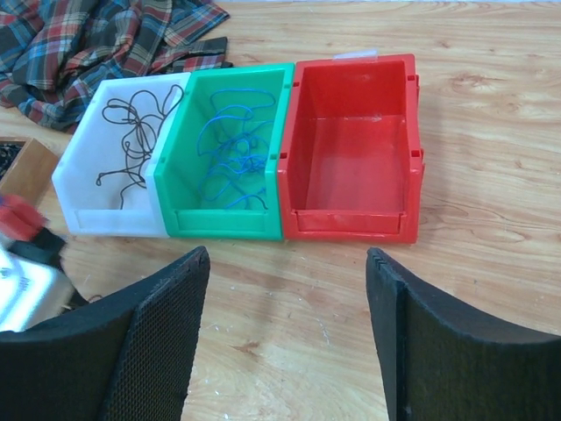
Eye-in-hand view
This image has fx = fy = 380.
the green bin @ 224,224 left or right of hand:
Left
fingertips to the white bin @ 79,189:
35.2cm
the red bin @ 347,219 left/right of gripper:
Right
the green bin @ 224,224 forward separation from the fingertips along the tool axis:
14.0cm
axial distance tip to the red bin @ 347,219:
12.7cm
